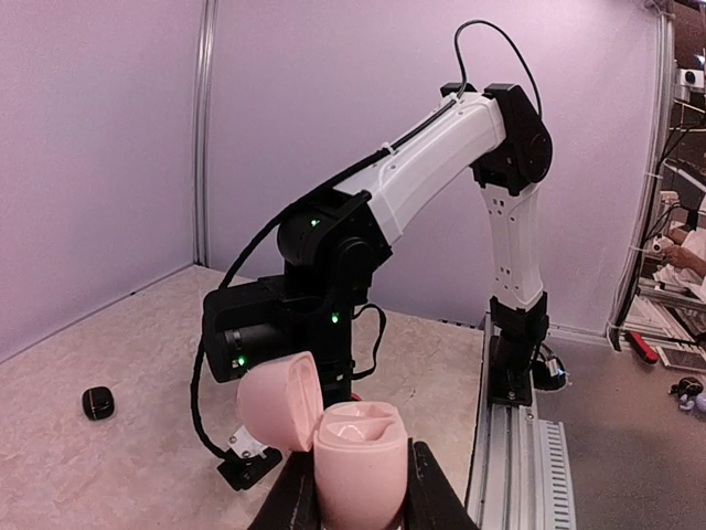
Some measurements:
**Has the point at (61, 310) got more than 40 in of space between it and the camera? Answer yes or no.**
no

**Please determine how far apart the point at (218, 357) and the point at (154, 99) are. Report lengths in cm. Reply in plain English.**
The segment joining the point at (218, 357) and the point at (154, 99) has a length of 71.9 cm.

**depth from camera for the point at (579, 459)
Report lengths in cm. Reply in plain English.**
From where the picture was taken, the point at (579, 459) is about 40.5 cm away.

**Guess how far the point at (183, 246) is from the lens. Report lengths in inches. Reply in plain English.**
In this image, the depth of the point at (183, 246) is roughly 37.1 in.

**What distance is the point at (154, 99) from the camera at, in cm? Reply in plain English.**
The camera sees the point at (154, 99) at a depth of 72.9 cm.

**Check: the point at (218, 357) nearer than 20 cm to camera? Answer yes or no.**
no

